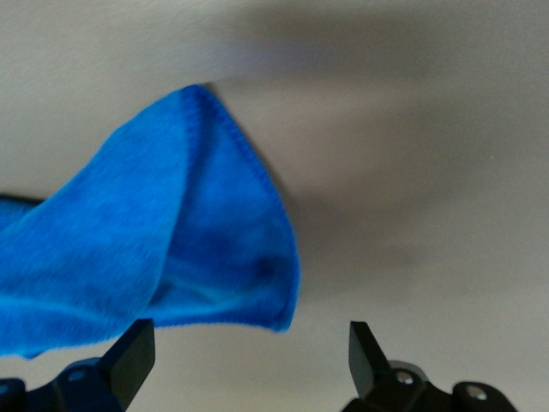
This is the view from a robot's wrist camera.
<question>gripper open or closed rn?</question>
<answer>The gripper is open.</answer>
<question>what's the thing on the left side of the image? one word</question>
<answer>Towel</answer>
<question>Please determine how far apart the surface at (x=280, y=384) and the towel seen at (x=155, y=249) are.</question>
<answer>14.1 centimeters</answer>
<question>The towel seen at (x=155, y=249) is less than 6 centimeters from camera, true?</question>
<answer>no</answer>
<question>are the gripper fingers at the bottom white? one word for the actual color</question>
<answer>Black</answer>
<question>Camera distance of the surface at (x=152, y=75)?</question>
<answer>13.1 centimeters</answer>
<question>I need to know: is the surface at (x=300, y=197) nearer the camera than the surface at (x=432, y=103) is?</question>
<answer>no</answer>
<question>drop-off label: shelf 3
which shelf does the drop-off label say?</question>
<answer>Shelf 3</answer>
